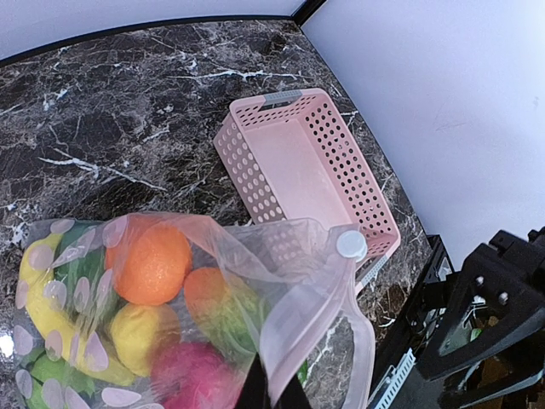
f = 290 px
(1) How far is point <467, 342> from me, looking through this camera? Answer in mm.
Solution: roughly 678 mm
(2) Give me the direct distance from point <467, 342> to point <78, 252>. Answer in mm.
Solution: roughly 981 mm
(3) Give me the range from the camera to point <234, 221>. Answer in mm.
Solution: roughly 398 mm
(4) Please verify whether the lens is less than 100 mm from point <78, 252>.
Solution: no
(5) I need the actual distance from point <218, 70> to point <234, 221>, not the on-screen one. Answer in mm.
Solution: roughly 266 mm
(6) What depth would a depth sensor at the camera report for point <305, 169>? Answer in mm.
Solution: roughly 497 mm
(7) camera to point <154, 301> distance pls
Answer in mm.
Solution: roughly 213 mm
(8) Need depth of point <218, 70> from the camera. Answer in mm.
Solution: roughly 464 mm
